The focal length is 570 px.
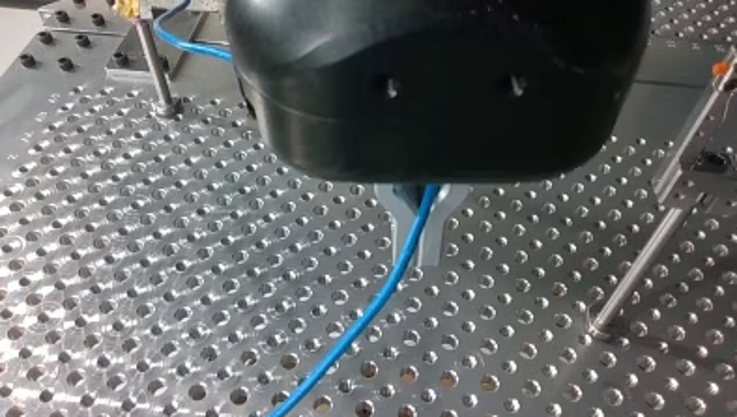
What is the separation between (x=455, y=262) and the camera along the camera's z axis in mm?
326

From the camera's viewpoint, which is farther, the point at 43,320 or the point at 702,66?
the point at 702,66

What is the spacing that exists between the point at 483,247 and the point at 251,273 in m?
0.135

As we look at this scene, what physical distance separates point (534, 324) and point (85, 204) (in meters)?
0.271

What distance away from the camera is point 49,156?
37.4 cm

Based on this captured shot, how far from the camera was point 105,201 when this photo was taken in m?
0.352

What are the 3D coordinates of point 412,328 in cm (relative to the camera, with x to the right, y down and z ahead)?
(2.3, 6.3, 29.8)

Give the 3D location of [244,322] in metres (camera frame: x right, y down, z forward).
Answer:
(-0.065, 0.060, 0.297)

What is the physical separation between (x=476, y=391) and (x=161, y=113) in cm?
28.1

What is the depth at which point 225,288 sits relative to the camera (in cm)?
31.3

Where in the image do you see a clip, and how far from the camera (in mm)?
[732, 71], 179 mm

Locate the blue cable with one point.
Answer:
(363, 318)

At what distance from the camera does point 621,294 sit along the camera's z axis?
275 millimetres

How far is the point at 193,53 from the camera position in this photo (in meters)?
0.447

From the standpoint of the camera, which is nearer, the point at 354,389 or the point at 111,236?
the point at 354,389

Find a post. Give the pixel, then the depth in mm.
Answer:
(655, 249), 245 mm

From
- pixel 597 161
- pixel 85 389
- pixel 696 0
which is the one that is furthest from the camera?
pixel 696 0

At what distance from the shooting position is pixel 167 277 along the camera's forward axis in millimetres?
315

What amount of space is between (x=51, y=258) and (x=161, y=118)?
4.90 inches

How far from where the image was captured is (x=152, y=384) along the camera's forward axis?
27.6cm
